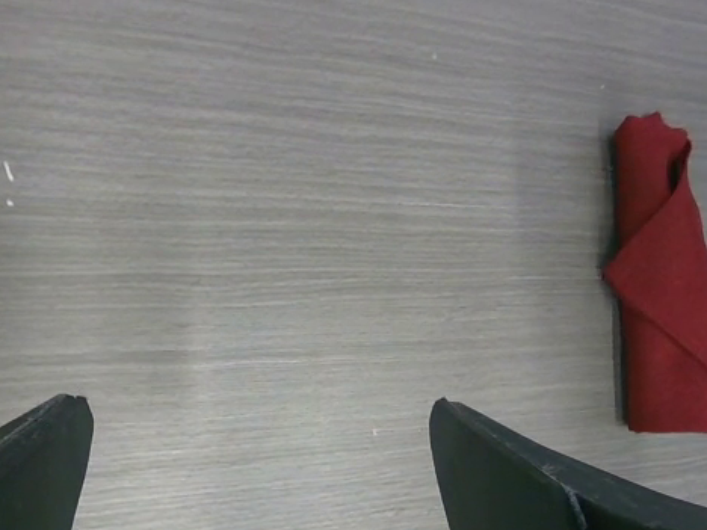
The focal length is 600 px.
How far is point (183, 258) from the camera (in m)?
0.358
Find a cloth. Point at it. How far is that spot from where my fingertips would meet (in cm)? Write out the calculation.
Where the fingertips would meet: pixel (260, 411), depth ≈ 14.9 cm
Cloth: pixel (680, 391), depth ≈ 43.2 cm
Ahead = object depth - fingertip depth = 43.2 - 14.9 = 28.3 cm
Right of the fingertips ≈ 30.3 cm
Down from the fingertips ≈ 2.1 cm
Total distance = √(ahead² + right² + down²) = √(28.3² + 30.3² + 2.1²) = 41.5 cm
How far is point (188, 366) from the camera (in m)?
0.359
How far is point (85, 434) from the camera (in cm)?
14.5
